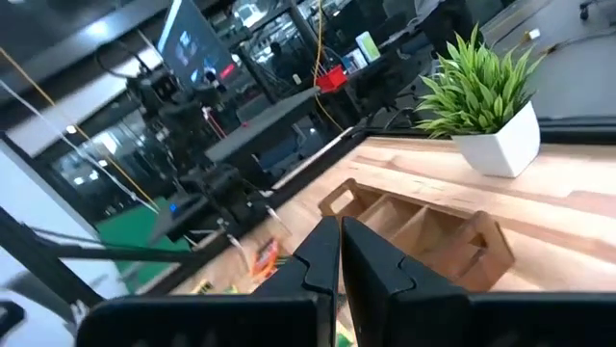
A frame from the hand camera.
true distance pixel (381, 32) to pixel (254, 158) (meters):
2.12
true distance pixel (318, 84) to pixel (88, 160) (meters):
2.60
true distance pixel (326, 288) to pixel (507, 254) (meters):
0.28
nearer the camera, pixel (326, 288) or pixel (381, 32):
pixel (326, 288)
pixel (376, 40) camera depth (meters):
2.65
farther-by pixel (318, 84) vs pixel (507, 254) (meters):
2.33
